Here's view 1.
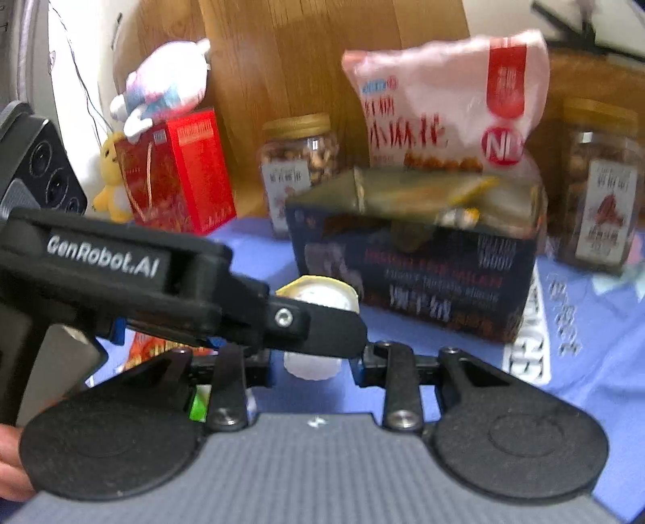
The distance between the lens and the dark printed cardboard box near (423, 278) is 195 millimeters.
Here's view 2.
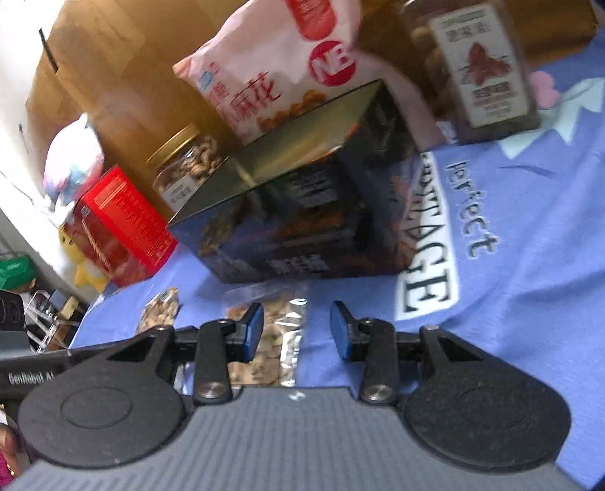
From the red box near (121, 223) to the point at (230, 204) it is 353 millimeters.
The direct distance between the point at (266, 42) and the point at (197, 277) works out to 274 millimeters.
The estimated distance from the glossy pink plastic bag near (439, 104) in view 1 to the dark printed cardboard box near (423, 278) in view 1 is 182 millimeters.
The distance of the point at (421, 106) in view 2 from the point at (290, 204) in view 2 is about 174 millimeters.
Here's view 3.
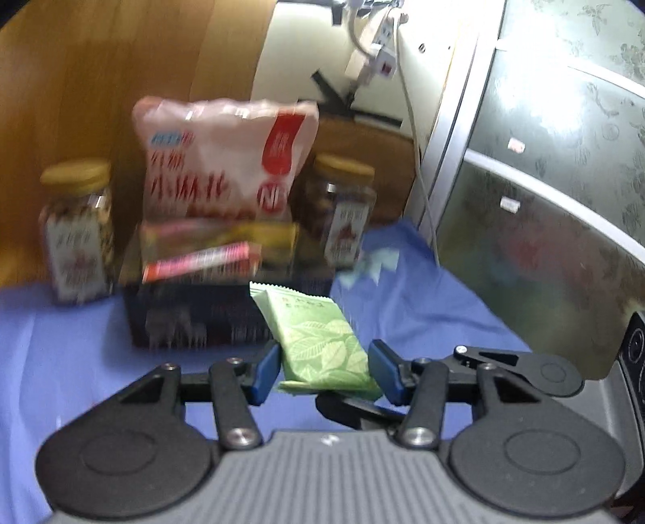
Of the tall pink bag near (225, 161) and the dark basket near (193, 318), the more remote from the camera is the tall pink bag.
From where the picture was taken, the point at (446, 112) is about 537 millimeters away.
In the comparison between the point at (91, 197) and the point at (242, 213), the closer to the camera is the point at (91, 197).
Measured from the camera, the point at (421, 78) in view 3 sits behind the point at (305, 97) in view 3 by 93 millimeters.
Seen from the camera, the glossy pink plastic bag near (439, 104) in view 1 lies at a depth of 250 millimeters.
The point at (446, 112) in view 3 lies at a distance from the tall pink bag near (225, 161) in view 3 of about 484 millimeters.
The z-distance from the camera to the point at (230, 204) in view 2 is 173 millimeters.
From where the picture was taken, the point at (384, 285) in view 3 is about 439 millimeters away.
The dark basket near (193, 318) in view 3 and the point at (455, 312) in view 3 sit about 364 millimeters from each other.
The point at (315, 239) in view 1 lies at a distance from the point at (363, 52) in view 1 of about 264 millimeters.
